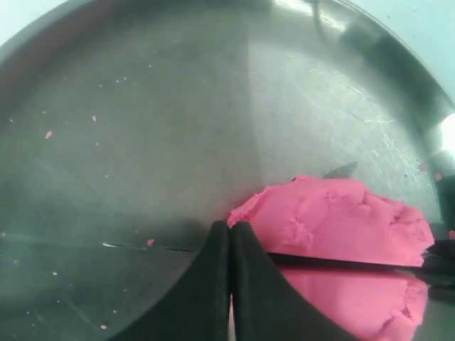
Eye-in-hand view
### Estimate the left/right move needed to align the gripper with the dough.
39 mm right

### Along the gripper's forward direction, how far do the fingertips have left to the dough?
20 mm

